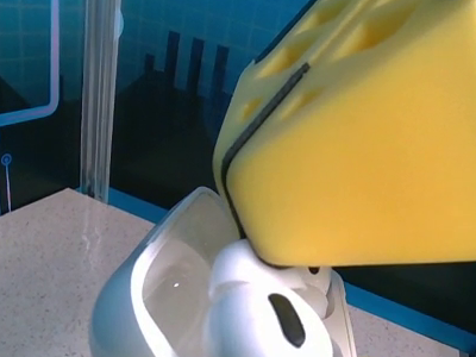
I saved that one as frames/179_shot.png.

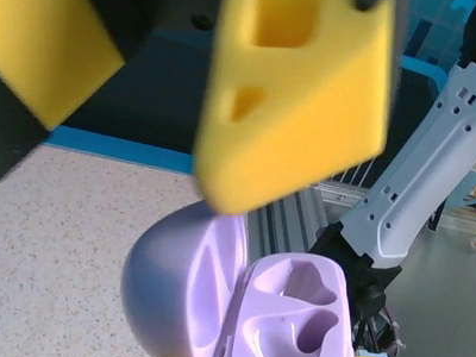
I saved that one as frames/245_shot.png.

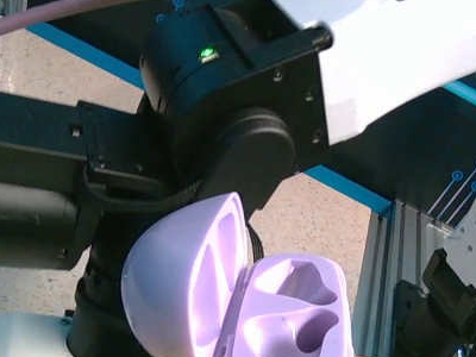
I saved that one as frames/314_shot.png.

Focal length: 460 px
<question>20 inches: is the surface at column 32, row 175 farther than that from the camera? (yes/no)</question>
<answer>No</answer>
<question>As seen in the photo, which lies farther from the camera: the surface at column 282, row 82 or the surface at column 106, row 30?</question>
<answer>That would be the surface at column 106, row 30.</answer>
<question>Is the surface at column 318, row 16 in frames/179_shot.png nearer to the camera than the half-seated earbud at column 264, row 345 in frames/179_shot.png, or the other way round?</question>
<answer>Going with the half-seated earbud at column 264, row 345 in frames/179_shot.png.</answer>
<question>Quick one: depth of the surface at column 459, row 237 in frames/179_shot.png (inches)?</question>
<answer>2.1 inches or so.</answer>
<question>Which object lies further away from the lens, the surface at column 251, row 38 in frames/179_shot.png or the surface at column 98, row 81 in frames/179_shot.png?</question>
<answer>Looks like the surface at column 98, row 81 in frames/179_shot.png.</answer>
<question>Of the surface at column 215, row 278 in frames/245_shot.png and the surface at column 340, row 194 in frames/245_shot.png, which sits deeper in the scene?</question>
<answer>That would be the surface at column 340, row 194 in frames/245_shot.png.</answer>
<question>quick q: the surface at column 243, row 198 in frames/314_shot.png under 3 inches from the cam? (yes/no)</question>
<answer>No</answer>
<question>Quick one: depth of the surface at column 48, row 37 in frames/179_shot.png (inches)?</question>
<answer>28.8 inches or so.</answer>
